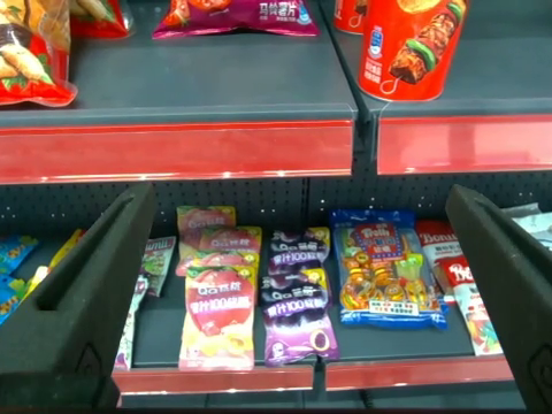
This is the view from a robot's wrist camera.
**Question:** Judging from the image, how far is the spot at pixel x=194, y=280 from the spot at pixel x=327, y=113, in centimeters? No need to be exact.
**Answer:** about 44 cm

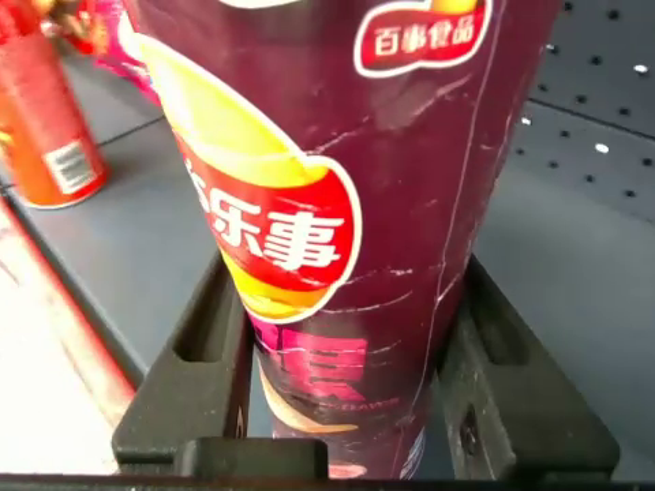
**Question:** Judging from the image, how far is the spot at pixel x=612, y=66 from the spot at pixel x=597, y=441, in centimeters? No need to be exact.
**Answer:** about 28 cm

